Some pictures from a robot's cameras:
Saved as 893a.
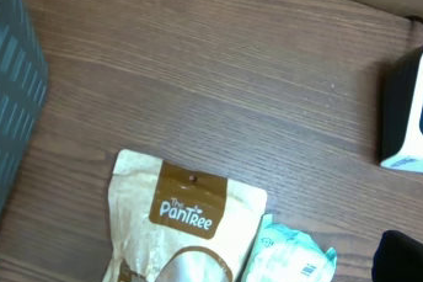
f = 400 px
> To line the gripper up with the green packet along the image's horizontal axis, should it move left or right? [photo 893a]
right
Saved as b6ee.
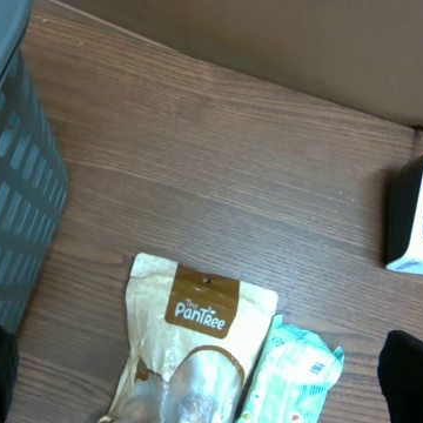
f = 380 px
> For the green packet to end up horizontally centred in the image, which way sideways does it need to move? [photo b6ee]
left
